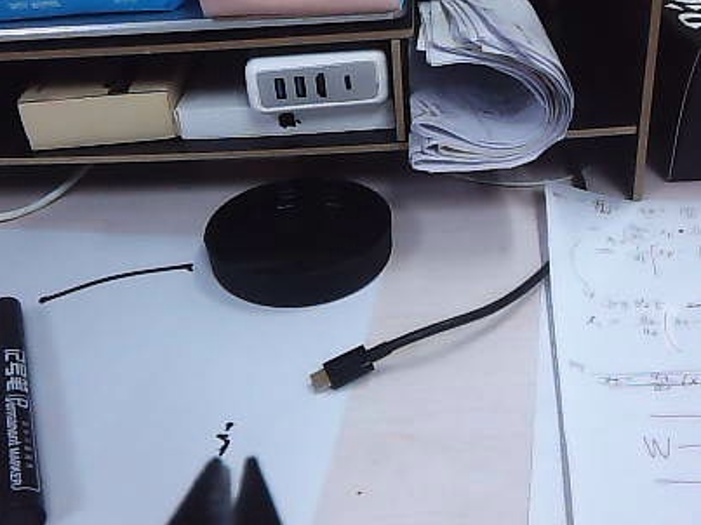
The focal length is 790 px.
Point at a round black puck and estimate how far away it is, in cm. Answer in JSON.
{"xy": [298, 240], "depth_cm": 41.8}
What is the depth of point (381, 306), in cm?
38.0
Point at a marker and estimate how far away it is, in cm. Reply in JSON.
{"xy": [13, 416], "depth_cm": 31.7}
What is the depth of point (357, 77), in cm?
42.7
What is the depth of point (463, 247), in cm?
41.7
